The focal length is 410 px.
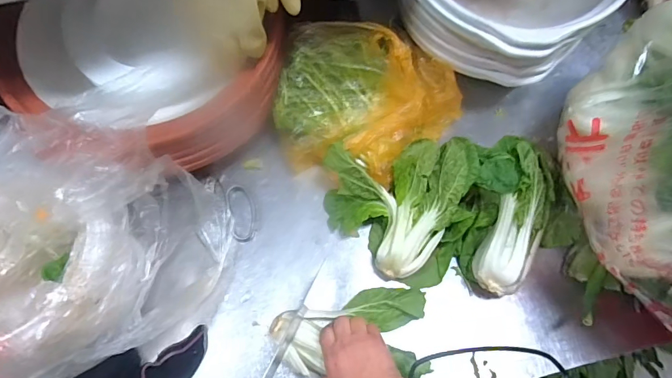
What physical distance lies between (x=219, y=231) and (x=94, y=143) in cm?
22.3

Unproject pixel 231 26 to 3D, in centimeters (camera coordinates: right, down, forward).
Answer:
(-11.6, -18.0, 45.5)

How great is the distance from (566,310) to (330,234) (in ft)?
1.129

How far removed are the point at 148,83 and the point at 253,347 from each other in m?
0.364

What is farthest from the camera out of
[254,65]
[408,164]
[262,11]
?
[408,164]

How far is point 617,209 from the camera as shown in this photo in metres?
0.424

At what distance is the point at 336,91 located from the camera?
0.595 m

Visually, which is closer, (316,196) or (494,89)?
(316,196)

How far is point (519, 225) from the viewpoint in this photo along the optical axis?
0.529m

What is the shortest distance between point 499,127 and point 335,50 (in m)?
0.300

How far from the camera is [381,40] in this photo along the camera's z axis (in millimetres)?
656

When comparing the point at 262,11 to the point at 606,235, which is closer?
the point at 606,235

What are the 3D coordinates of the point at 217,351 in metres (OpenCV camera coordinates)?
(-0.162, 0.220, 0.561)

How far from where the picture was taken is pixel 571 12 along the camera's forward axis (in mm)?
595

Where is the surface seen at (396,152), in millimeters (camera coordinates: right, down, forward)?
(87, -52, 597)

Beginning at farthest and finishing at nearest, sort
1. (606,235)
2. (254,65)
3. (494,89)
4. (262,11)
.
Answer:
(494,89), (254,65), (262,11), (606,235)

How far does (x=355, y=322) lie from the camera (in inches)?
20.77

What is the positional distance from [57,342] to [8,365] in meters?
0.046

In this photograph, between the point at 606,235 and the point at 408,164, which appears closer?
the point at 606,235

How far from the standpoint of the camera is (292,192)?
24.91 inches

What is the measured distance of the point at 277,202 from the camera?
0.631 metres

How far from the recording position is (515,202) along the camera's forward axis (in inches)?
20.58

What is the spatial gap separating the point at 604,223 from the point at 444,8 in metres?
0.340
